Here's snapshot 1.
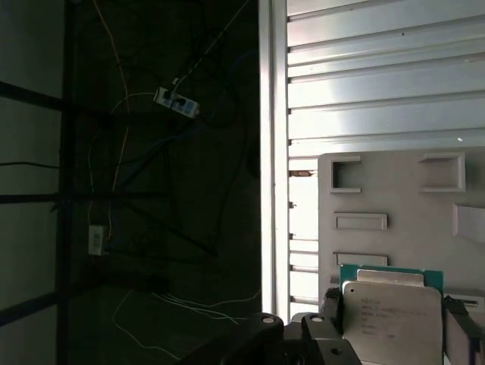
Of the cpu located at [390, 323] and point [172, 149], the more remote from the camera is point [172, 149].
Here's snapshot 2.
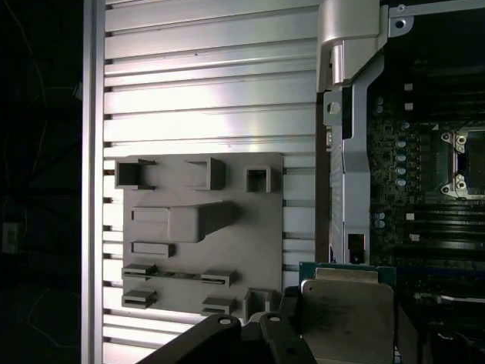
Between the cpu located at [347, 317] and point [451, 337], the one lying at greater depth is the cpu located at [347, 317].
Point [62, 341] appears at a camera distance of 132 centimetres.
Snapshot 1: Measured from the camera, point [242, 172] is 115 centimetres away.
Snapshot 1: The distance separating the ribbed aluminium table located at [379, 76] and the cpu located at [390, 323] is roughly 30 centimetres.
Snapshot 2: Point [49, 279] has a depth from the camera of 135 centimetres.
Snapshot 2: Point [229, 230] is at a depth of 38 centimetres.
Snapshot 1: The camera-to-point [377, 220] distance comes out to 33 centimetres.
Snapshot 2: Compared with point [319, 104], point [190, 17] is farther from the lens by 6 centimetres.
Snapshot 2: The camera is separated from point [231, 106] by 39 centimetres.
